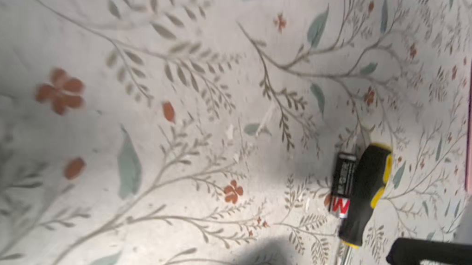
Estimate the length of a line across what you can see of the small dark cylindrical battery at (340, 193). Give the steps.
Actual size ≈ 4.5 cm
Edge pixels: (337, 215), (347, 153)
Size in the image = √((347 − 337)² + (215 − 153)²) = 63 px
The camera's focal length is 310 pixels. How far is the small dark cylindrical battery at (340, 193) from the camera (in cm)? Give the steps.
Distance from the camera = focal length × actual size ÷ size in the image = 310 × 4.5 ÷ 63 = 22.1 cm
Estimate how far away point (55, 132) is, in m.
0.121
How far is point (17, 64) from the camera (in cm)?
11.0
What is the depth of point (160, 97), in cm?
14.6
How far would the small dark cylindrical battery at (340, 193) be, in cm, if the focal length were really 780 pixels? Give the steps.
Distance from the camera = focal length × actual size ÷ size in the image = 780 × 4.5 ÷ 63 = 55.7 cm
